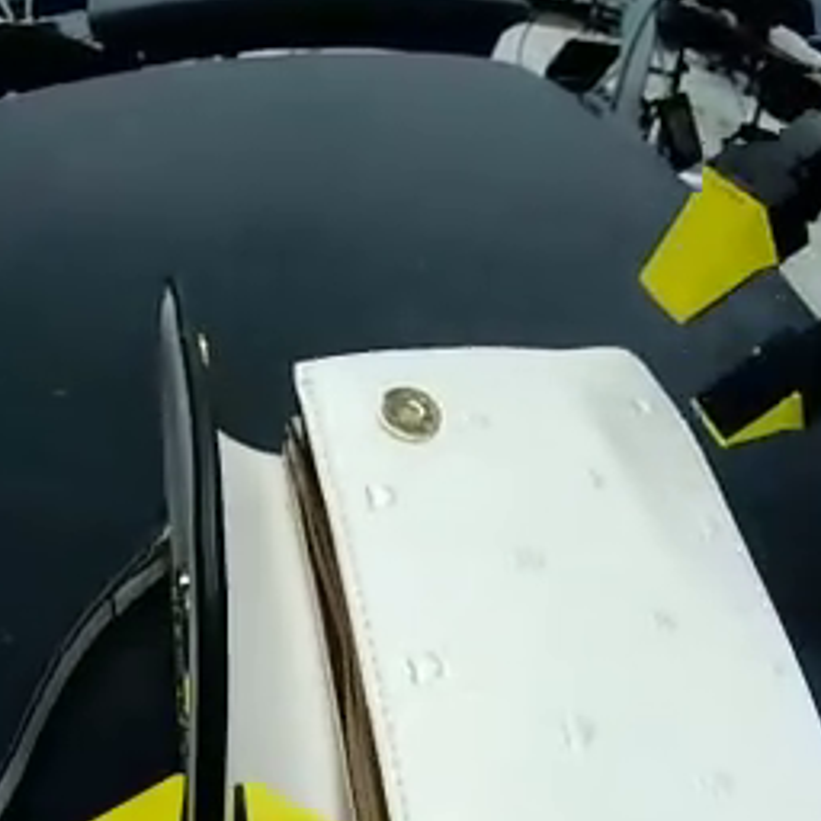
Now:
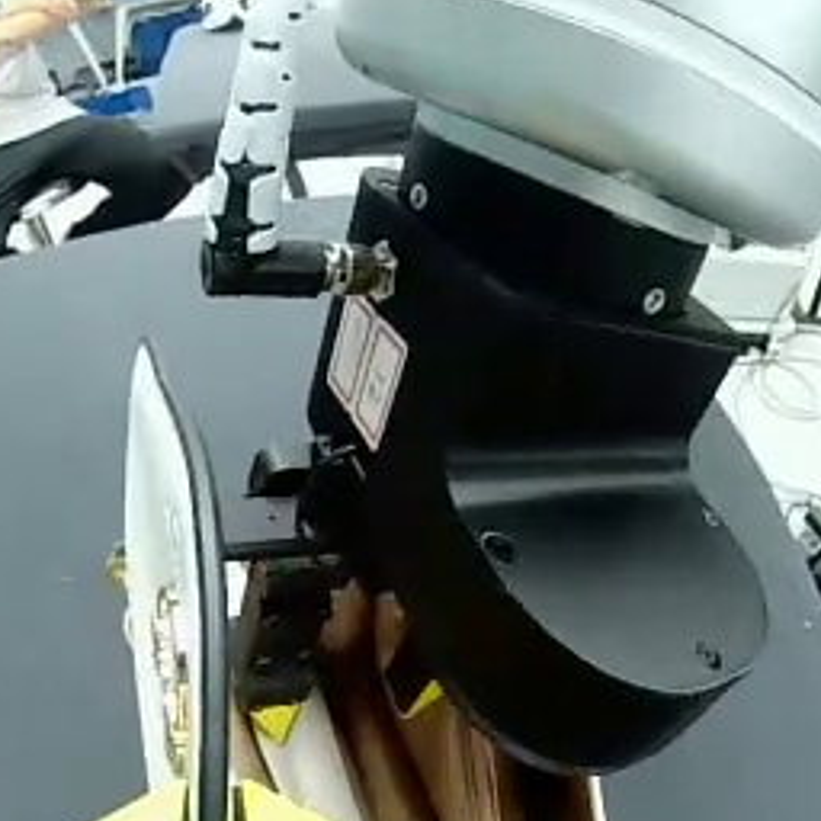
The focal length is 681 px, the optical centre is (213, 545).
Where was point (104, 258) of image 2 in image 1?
[55, 108]
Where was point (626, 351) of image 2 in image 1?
moved
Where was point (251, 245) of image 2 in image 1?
moved
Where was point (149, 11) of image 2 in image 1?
out of view
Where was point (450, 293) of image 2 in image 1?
moved
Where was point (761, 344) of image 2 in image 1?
hidden
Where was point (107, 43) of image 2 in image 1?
out of view
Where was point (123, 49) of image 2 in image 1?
out of view
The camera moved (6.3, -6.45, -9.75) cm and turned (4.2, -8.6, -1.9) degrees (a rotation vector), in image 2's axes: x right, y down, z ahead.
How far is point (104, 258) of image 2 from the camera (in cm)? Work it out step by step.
In image 1: (55, 108)
Lens distortion: too large to triangulate
Depth by eye: about 65.6 cm
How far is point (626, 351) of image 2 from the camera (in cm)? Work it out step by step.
In image 1: it moved, so can't triangulate
Depth by eye: about 10.1 cm
